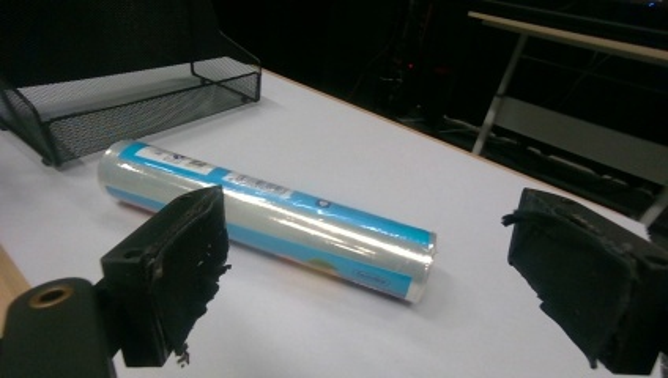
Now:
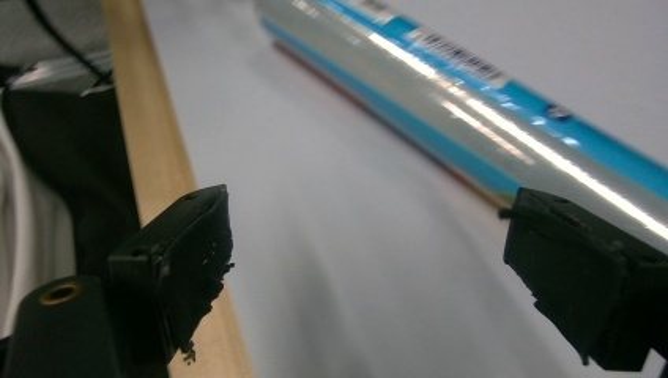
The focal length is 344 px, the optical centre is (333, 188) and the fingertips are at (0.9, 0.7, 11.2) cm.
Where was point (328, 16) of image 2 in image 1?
[165, 175]
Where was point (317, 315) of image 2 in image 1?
out of view
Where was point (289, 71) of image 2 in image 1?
[137, 221]
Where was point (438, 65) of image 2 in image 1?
[249, 192]
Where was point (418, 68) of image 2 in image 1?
[236, 196]
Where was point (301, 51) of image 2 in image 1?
[147, 203]
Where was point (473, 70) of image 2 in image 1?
[271, 190]
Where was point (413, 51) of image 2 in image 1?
[230, 187]
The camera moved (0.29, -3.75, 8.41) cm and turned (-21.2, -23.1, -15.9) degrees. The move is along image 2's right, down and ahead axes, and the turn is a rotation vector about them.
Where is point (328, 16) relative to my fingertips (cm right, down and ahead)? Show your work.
Same point in image 1: (165, 175)
Lens distortion: small
Without the rotation = (165, 175) rotated by (21.2, 23.1, 15.9) degrees = (334, 20)
Shift in x = 334 - 328 = 6 px, too small to triangulate
Estimated depth ≈ 21.3 cm
Right of the camera = (x - centre x) · depth / focal length = (328 - 333) · 21.3 / 344 = -0.3 cm
Down from the camera = (y - centre y) · depth / focal length = (16 - 188) · 21.3 / 344 = -10.7 cm
Offset = (right, down, depth) - fingertips = (-0.3, -10.7, 21.3) - (0.9, 0.7, 11.2) = (-1.2, -11.4, 10.1) cm
Between the fingers? no
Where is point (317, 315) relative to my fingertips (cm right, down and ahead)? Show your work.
Same point in image 1: out of view, so can't triangulate
Estimated depth ≈ 16.9 cm
Right of the camera = (x - centre x) · depth / focal length = (317 - 333) · 16.9 / 344 = -0.8 cm
Down from the camera = (y - centre y) · depth / focal length = (315 - 188) · 16.9 / 344 = 6.2 cm
Offset = (right, down, depth) - fingertips = (-0.8, 6.2, 16.9) - (0.9, 0.7, 11.2) = (-1.7, 5.5, 5.7) cm
Between the fingers? no
